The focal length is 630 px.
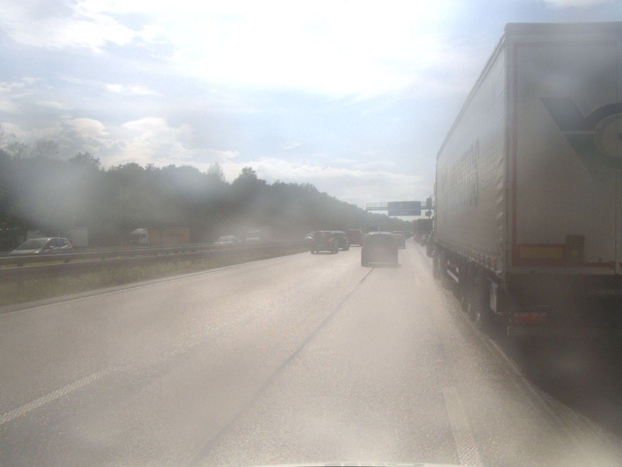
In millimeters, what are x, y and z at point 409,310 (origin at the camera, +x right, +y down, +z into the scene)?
(1954, 1449, 12363)

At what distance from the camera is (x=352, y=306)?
13.3m

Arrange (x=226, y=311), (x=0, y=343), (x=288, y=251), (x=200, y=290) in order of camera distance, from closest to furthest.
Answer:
(x=0, y=343) → (x=226, y=311) → (x=200, y=290) → (x=288, y=251)

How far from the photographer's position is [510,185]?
23.8 ft

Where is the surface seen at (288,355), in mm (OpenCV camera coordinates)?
(-274, 1438, 7817)

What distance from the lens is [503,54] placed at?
22.8ft

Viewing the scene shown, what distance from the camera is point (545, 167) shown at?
22.9 feet

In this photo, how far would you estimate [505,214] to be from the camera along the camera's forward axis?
7206mm

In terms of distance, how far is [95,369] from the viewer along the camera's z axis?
709 cm

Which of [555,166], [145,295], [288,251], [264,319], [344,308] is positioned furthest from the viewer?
[288,251]

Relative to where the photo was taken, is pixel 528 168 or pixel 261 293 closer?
pixel 528 168

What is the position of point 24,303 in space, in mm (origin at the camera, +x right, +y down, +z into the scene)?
(-6065, 1409, 13632)

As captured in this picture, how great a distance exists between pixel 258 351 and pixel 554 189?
13.5ft

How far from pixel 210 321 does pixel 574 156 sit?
6.67 m

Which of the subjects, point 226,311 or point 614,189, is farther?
point 226,311

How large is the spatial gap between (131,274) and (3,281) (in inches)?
226

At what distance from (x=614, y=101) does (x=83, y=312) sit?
32.3 feet

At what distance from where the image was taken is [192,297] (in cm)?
1500

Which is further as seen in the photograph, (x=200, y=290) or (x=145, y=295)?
(x=200, y=290)

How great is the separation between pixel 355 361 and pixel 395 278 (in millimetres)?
13810

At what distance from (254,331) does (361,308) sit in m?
3.72

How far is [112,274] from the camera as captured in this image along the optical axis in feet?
59.1

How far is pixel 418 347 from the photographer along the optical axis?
8355 millimetres
